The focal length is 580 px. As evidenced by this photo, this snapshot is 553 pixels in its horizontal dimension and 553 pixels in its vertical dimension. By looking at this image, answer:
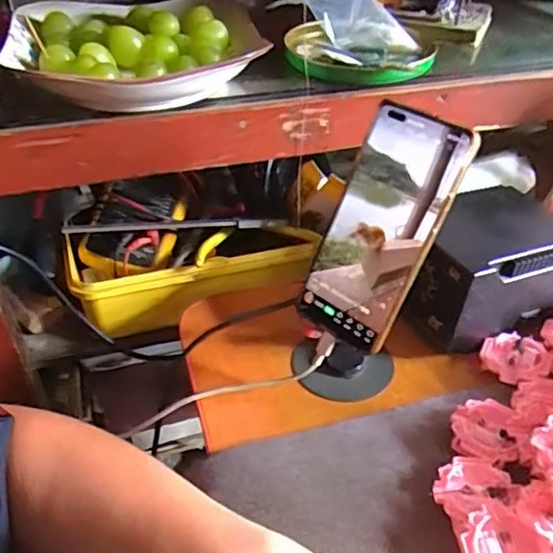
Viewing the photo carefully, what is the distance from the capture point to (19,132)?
16.34 inches

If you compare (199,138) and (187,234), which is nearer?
(199,138)

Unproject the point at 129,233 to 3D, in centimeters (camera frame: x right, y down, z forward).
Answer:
(-14.3, -4.1, 56.7)

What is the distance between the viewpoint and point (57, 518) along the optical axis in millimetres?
315

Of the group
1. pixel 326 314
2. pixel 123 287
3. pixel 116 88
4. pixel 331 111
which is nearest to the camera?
pixel 116 88

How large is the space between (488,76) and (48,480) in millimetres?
466

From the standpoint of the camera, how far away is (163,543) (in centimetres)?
29.6

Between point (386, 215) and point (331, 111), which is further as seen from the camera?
point (331, 111)

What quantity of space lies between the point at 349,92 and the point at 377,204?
12.3 centimetres

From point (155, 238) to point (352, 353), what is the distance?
235mm

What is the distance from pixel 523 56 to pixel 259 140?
27.0 centimetres

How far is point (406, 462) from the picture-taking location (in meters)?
0.40

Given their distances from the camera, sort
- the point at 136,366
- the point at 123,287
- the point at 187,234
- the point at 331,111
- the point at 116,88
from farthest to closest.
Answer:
the point at 136,366 → the point at 187,234 → the point at 123,287 → the point at 331,111 → the point at 116,88

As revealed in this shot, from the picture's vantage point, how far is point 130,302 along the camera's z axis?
0.55 meters

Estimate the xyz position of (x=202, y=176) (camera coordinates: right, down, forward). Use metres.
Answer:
(-0.081, -0.108, 0.643)

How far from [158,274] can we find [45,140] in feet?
0.55

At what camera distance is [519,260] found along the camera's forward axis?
45.7cm

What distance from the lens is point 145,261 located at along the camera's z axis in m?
0.60

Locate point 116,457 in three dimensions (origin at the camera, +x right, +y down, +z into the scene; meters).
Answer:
(-0.096, 0.108, 0.340)

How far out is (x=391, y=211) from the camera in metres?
0.40

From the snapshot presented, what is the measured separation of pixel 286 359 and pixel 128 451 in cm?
17.3

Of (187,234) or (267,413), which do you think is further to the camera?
(187,234)

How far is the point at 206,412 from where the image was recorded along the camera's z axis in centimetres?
44.6
